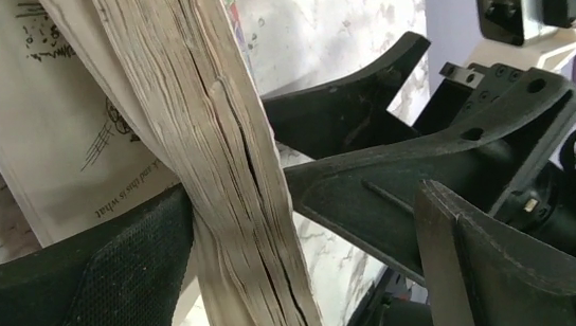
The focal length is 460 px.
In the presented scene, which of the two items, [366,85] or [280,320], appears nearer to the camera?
[280,320]

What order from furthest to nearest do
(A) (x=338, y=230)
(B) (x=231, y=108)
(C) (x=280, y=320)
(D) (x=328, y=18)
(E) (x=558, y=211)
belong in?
(D) (x=328, y=18) > (E) (x=558, y=211) > (A) (x=338, y=230) > (C) (x=280, y=320) > (B) (x=231, y=108)

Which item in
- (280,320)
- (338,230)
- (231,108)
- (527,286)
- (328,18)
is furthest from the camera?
(328,18)

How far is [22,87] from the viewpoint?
140 millimetres

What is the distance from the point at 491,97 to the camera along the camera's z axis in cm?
20.9

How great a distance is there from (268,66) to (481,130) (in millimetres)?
150

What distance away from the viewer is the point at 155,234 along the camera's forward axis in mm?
115

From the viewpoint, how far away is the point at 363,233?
0.18 m

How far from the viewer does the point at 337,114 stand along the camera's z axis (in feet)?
0.90

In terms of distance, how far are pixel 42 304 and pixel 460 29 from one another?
0.63 metres

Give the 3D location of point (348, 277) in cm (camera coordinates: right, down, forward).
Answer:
(5.6, 10.3, 41.7)

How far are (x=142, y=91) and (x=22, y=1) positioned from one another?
4.8 cm

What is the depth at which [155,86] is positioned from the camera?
0.410 feet

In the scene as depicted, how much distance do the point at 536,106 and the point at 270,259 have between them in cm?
11.4

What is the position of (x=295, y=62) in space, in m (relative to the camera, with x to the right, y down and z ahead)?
(0.006, -0.069, 0.311)

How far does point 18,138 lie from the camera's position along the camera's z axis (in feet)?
0.47

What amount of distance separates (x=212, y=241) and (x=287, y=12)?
197 millimetres

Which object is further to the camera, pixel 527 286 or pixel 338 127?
pixel 338 127

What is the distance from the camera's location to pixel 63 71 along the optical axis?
0.15 m

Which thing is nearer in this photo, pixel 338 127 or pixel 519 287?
pixel 519 287

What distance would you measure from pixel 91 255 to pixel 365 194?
4.36 inches

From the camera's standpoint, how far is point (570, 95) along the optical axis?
166 mm

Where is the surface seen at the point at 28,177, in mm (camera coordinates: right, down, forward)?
(-78, 4, 146)
